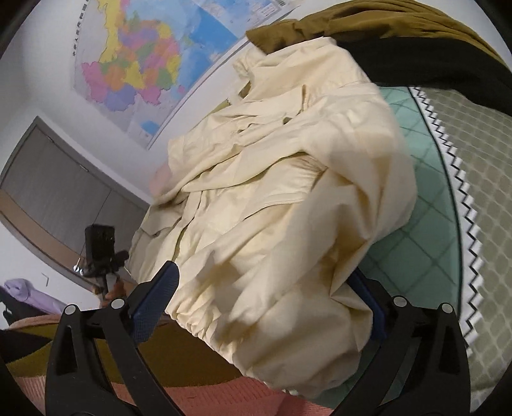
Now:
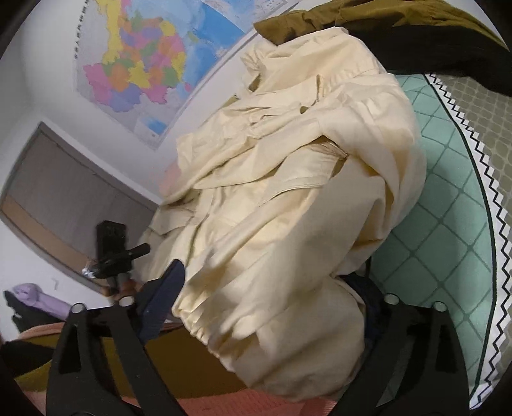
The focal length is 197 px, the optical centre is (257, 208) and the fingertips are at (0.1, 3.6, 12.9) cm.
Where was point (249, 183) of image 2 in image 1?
[231, 188]
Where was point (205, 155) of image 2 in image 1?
[194, 159]
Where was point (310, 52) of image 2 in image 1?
[296, 63]
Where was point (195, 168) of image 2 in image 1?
[184, 171]
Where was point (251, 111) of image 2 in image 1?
[239, 118]
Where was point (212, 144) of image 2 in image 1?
[202, 148]
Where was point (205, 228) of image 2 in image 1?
[190, 230]
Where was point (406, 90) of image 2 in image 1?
[388, 102]
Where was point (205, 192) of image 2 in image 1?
[192, 195]
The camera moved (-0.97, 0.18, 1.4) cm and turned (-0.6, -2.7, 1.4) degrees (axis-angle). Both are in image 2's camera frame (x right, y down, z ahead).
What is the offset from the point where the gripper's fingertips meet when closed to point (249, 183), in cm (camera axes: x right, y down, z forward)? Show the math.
Match in image 1: (231, 188)
Lens distortion: small
Without the rotation = (231, 188) rotated by (0.6, 2.7, -1.4) degrees = (240, 187)
Disparity in x = 240 - 249 = -9 px, too small to triangulate
Depth ≈ 20.2 cm
Right of the camera = (x - centre x) · depth / focal length = (249 - 257) · 20.2 / 197 = -0.8 cm
Down from the camera = (y - centre y) · depth / focal length = (183 - 208) · 20.2 / 197 = -2.6 cm
Offset = (right, down, depth) - fingertips = (-0.8, -2.6, 20.2) - (0.1, 3.6, 12.9) = (-0.9, -6.2, 7.3) cm
Between the fingers? no
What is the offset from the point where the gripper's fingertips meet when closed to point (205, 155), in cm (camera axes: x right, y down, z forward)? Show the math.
Match in image 1: (194, 159)
Lens distortion: small
Without the rotation = (194, 159) rotated by (0.6, 2.7, -1.4) degrees = (203, 159)
Disparity in y = 159 - 155 = 4 px, too small to triangulate
Depth ≈ 32.6 cm
Right of the camera ≈ -9.1 cm
Down from the camera ≈ -9.2 cm
Offset = (right, down, depth) - fingertips = (-9.1, -9.2, 32.6) - (0.1, 3.6, 12.9) = (-9.2, -12.8, 19.7) cm
Between the fingers? no
